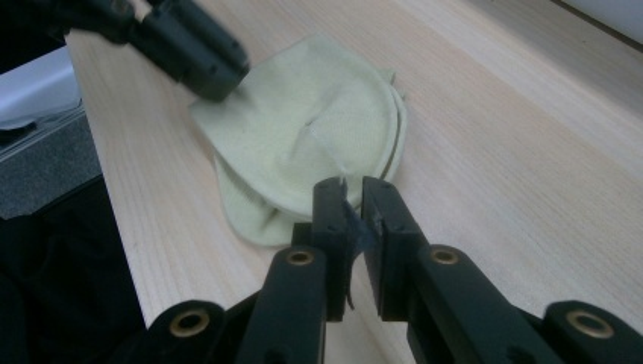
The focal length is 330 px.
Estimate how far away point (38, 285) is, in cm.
21.7
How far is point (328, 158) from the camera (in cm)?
11.9
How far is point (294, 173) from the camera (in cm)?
12.9
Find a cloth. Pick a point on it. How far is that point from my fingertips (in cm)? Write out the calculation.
Where the fingertips would meet: at (346, 201), depth ≈ 11.2 cm
Cloth: at (307, 126), depth ≈ 13.7 cm
Ahead = object depth - fingertip depth = 13.7 - 11.2 = 2.5 cm
Right of the fingertips ≈ -1.5 cm
Down from the fingertips ≈ -2.9 cm
Straight-line distance = sqrt(ahead^2 + right^2 + down^2) = sqrt(2.5^2 + (-1.5)^2 + (-2.9)^2) = 4.1 cm
